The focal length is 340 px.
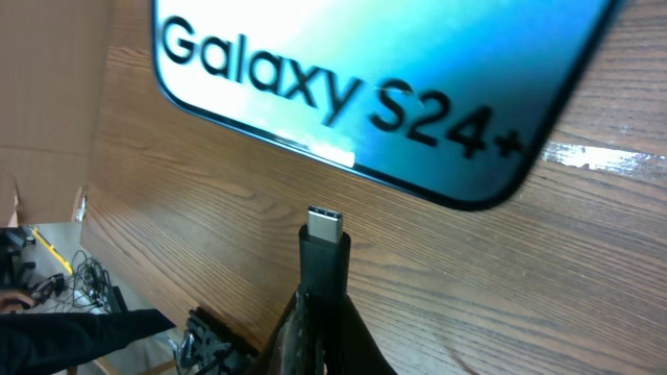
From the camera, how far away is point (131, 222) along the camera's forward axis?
0.630 metres

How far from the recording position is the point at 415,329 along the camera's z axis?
35.1 centimetres

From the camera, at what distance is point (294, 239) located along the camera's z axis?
0.432m

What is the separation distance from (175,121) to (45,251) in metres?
3.372

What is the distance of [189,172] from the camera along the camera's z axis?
542 millimetres

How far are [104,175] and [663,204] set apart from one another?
2.724 ft

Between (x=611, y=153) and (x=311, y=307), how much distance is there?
0.300 meters

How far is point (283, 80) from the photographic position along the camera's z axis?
2.44 inches

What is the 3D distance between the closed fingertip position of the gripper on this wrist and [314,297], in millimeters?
11

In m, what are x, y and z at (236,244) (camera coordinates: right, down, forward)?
(-0.136, 0.084, 0.487)

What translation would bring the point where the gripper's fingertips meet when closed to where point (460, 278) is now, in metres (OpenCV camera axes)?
(0.126, 0.055, 0.233)

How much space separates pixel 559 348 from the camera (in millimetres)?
287

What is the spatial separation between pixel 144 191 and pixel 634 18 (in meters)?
0.683

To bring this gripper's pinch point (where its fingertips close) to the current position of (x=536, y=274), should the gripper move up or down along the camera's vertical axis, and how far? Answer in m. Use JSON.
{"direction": "down", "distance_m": 0.043}

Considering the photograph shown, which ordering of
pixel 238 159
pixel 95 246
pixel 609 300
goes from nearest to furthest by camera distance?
pixel 609 300 < pixel 238 159 < pixel 95 246

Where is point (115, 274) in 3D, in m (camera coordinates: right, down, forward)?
(-0.426, 0.175, 0.663)

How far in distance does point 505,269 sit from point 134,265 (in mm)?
618

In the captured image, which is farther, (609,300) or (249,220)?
(249,220)

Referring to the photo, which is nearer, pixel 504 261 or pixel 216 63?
pixel 216 63

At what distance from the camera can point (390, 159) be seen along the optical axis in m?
0.060

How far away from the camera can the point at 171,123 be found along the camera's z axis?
1.857 feet

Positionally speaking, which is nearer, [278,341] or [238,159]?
[278,341]

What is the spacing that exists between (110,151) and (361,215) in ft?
1.843

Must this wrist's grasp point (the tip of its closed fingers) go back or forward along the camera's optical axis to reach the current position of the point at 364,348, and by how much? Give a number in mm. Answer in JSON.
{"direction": "back", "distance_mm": 31}

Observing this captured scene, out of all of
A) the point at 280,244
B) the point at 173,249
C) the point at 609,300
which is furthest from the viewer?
the point at 173,249

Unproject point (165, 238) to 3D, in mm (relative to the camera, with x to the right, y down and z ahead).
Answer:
(-283, 89, 576)

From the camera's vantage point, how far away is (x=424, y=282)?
0.346 metres
